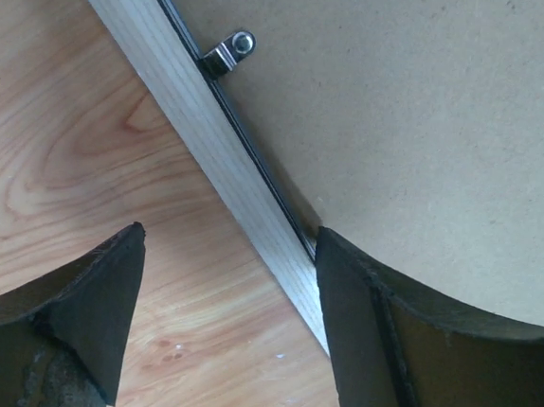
- Would lining up on the plain brown fibreboard backing board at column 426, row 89 mean heading right? Answer in JSON.
- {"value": true}
- Quick one: lateral offset from the jaws to the small metal clip? Give it in centimetres. Answer in JSON. Use signs: + is right.
- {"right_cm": 0.2}
- What's the approach-axis offset to the small metal clip from the fingertips? Give it in centimetres. Answer in JSON.
- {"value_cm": 3.3}
